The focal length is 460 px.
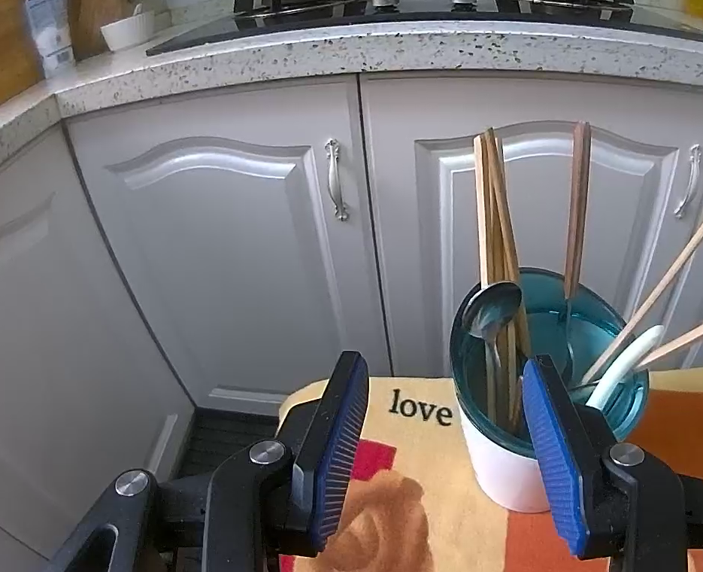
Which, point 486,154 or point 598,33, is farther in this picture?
point 598,33

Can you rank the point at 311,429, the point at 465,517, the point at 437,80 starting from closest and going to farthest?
1. the point at 311,429
2. the point at 465,517
3. the point at 437,80

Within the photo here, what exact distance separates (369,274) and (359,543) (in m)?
0.407

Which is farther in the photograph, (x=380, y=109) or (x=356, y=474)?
(x=380, y=109)

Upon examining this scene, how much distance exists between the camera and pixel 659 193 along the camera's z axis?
1.621ft

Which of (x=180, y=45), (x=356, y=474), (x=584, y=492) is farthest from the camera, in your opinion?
(x=180, y=45)

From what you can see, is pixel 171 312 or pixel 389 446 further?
pixel 171 312

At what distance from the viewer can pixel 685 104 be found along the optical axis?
0.409 m

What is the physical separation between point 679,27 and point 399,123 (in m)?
0.403

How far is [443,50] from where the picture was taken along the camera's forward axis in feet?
1.374

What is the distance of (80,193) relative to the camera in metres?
0.636

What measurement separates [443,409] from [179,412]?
727mm

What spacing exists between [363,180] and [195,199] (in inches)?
9.62

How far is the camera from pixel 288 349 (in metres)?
0.803

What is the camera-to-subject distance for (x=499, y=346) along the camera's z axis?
286mm

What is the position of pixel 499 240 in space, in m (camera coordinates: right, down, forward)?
(0.090, -0.028, 0.272)

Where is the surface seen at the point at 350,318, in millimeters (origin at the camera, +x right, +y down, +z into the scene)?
(-2, 51, 723)

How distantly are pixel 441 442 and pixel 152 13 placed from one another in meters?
0.870

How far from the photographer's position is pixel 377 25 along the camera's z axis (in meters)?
0.459

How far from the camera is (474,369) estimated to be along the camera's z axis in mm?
285

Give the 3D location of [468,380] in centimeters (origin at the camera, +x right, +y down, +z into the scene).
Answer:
(7.1, 5.9, 27.8)

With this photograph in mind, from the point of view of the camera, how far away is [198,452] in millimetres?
929

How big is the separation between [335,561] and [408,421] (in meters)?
0.140
